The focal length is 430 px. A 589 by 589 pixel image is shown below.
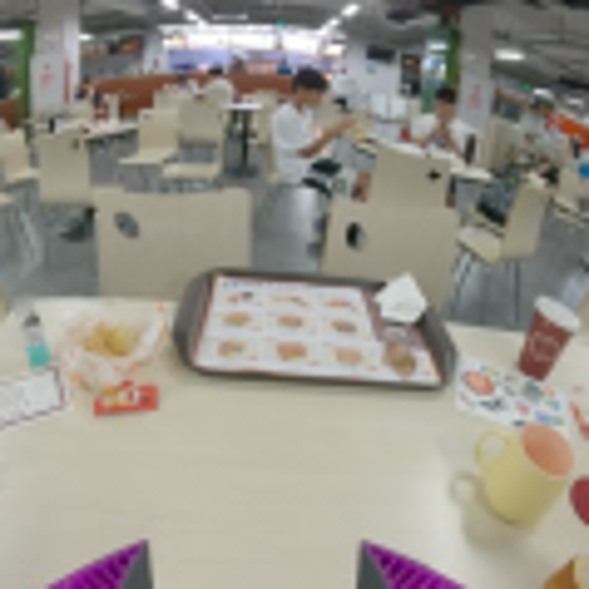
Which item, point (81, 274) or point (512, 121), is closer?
point (81, 274)

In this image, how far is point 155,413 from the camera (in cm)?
51.0

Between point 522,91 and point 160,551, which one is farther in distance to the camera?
point 522,91

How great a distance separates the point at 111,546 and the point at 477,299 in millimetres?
2753

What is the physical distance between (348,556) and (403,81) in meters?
8.183

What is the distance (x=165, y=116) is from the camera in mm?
3367

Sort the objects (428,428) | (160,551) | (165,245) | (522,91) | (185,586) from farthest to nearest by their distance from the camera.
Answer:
(522,91), (165,245), (428,428), (160,551), (185,586)

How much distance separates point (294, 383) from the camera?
0.589 metres

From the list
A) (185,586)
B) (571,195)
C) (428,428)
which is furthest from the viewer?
(571,195)

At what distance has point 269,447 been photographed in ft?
1.585

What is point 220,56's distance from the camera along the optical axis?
22.346 ft

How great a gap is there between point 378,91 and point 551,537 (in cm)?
795.8

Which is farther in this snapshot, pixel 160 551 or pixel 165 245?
pixel 165 245

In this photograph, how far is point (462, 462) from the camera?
48.9 centimetres

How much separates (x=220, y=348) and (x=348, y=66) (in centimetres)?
777.1

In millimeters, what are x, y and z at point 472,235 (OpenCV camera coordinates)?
(986, -370, 2263)

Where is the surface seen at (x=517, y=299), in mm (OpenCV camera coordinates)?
(1419, -37, 2510)

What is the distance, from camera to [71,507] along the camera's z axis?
0.372m

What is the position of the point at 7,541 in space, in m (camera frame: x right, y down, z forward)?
(-0.296, 0.239, 0.317)

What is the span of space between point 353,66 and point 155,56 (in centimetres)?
344.8

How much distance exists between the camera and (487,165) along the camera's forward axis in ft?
20.345

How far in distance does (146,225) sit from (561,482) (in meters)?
0.904

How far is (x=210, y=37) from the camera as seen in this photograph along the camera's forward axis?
663.2 centimetres
